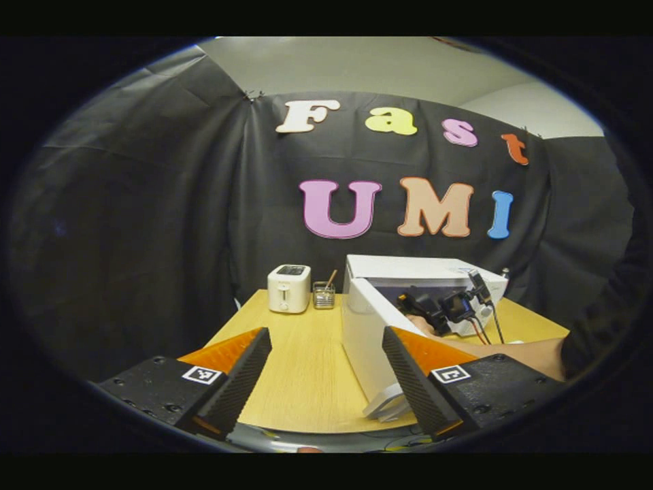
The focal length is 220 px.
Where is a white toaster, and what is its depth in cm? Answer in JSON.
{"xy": [290, 288], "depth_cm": 63.5}
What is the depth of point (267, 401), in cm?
28.8
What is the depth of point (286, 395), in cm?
31.4
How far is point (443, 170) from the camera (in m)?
0.745
